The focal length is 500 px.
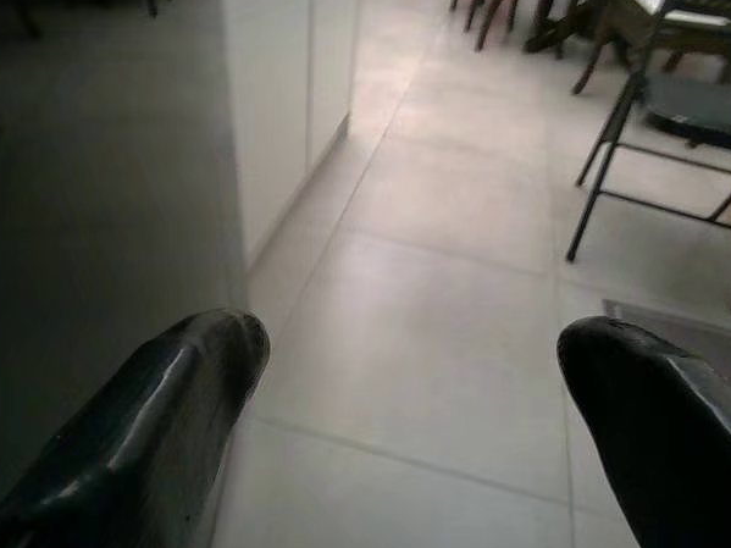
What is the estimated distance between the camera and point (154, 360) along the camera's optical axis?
7.2 cm

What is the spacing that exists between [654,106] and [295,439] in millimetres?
981

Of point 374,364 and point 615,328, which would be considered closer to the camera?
point 615,328

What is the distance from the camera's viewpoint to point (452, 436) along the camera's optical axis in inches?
33.41

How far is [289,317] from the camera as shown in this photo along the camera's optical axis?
0.99 metres

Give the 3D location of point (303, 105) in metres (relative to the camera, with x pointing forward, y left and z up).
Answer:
(1.011, 0.128, 0.345)

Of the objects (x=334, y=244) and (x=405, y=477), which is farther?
(x=334, y=244)

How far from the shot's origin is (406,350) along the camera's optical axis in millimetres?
954

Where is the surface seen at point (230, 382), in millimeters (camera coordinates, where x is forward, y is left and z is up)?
(91, 25, -20)

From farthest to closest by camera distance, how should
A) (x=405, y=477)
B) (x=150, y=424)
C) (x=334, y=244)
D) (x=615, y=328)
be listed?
(x=334, y=244) → (x=405, y=477) → (x=615, y=328) → (x=150, y=424)

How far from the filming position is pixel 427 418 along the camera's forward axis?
0.86 meters

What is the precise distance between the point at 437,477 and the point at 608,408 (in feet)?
2.60

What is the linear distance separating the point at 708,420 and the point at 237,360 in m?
0.07

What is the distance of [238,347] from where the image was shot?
0.09 m

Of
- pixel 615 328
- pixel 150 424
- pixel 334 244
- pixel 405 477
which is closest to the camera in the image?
pixel 150 424

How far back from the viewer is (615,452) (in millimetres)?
85

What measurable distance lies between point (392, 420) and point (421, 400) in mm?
65

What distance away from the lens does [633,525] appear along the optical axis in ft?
0.27

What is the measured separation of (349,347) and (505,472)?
35.2 centimetres

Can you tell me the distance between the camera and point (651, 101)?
3.419 ft

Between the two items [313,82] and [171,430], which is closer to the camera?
[171,430]

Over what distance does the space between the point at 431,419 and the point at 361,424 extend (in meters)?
0.12

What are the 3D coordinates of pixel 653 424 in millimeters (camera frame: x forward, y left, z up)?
(73, -43, -22)
